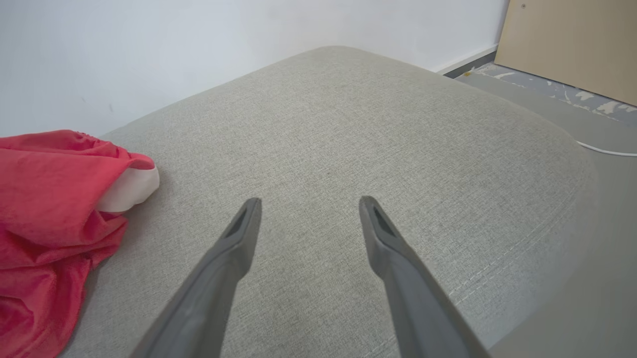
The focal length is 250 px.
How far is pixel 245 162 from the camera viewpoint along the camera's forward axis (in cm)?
24.0

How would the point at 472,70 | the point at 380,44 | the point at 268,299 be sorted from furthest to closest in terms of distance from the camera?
1. the point at 472,70
2. the point at 380,44
3. the point at 268,299

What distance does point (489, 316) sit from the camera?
0.168m

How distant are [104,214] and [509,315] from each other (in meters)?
0.315

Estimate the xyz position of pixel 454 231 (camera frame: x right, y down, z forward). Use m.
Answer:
(0.099, 0.025, 0.177)

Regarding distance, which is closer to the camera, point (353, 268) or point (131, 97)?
point (353, 268)

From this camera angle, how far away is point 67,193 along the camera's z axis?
6.03 inches

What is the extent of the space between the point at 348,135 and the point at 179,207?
0.171 m

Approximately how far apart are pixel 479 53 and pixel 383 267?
1.085 meters

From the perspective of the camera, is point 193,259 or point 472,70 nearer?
point 193,259

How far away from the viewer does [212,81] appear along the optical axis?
22.21 inches

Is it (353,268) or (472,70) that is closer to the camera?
(353,268)

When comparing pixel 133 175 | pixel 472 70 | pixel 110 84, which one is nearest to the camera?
pixel 133 175

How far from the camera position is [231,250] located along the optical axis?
0.081 m

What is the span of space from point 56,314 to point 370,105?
12.64 inches

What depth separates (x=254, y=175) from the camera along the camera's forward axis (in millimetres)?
227

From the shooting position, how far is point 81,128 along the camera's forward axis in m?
0.505

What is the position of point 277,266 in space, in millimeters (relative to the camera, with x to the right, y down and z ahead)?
(-29, 50, 175)

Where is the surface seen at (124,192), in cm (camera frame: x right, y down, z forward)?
(-15.1, -0.4, 18.6)

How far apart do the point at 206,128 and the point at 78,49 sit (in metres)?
0.396

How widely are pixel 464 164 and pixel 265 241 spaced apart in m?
0.177

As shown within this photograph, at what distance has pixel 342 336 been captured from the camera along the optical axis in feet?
0.491

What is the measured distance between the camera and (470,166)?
0.205 meters
